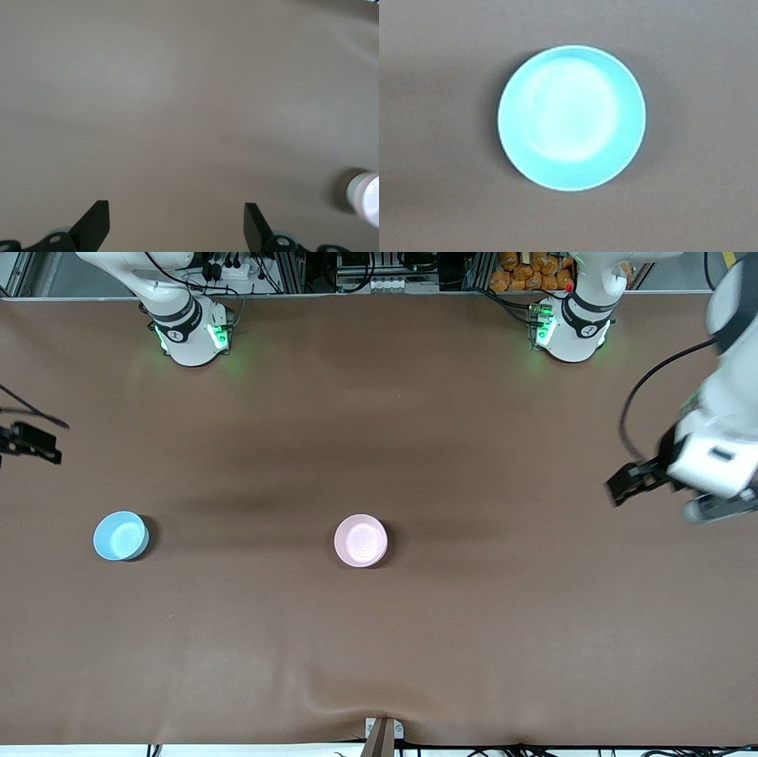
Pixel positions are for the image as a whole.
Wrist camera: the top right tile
Input: How wide is the blue bowl at pixel x=573, y=120, so I know how far to open the claw, in centimetres?
Output: 12.3
Input: Quick one: depth of the blue bowl at pixel x=573, y=120, in centimetres?
Output: 54.1
